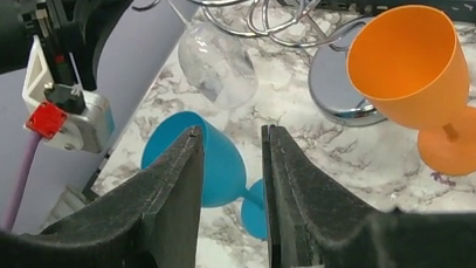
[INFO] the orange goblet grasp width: 6.9 cm
